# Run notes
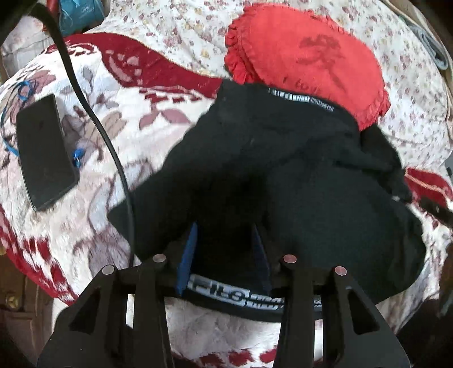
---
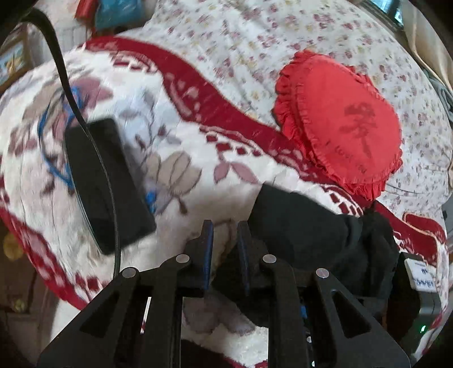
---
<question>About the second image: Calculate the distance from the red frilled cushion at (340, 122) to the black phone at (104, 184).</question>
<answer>approx. 42.4 cm</answer>
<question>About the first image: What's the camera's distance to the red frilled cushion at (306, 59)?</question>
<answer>approx. 23.4 cm</answer>
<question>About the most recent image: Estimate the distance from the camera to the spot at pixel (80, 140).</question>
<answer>approx. 14.9 cm</answer>
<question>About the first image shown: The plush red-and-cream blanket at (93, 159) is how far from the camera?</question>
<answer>approx. 16.0 cm</answer>
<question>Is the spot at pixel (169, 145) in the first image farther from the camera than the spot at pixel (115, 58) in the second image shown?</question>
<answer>no</answer>
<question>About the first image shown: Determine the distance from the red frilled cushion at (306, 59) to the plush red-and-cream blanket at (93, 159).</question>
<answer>approx. 37.2 cm</answer>
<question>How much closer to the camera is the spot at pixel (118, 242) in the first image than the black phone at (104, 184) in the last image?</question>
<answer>4.0 cm</answer>
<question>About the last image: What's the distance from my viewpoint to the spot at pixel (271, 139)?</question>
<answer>approx. 34.6 cm</answer>
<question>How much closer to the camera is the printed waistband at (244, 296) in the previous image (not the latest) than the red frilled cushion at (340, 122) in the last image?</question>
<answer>19.0 cm</answer>
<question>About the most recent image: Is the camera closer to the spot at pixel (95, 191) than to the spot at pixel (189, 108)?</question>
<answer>yes</answer>
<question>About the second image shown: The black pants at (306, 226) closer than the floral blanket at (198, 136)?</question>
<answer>yes</answer>
